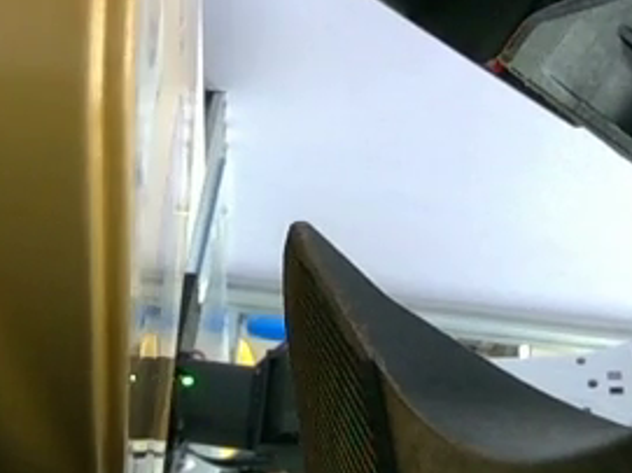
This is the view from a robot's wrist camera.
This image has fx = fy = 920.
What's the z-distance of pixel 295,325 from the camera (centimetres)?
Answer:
Roughly 12.4cm.
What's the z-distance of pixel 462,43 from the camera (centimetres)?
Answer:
Roughly 32.5cm.
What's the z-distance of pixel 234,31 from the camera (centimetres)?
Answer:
Roughly 84.2cm.
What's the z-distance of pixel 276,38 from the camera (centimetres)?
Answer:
Roughly 84.5cm.
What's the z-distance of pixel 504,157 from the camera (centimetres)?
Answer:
Roughly 89.8cm.
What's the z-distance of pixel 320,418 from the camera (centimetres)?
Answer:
Roughly 10.5cm.
